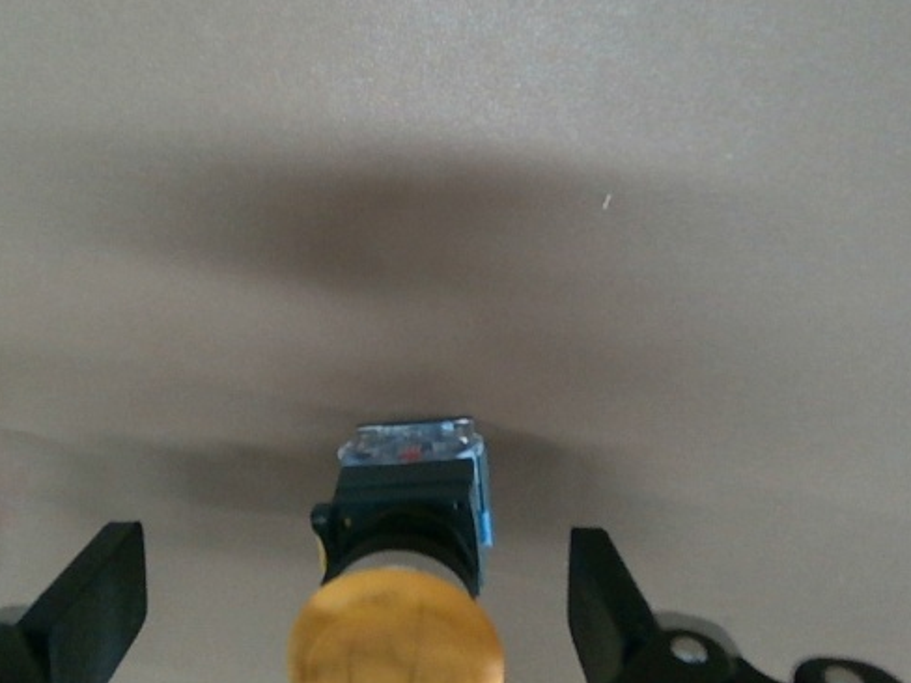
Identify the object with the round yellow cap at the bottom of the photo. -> A push-button switch
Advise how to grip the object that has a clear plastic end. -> Grip it gently by the sides of its black body, avoiding pressure on the clear plastic end.
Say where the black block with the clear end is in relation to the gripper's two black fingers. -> Between the two fingers
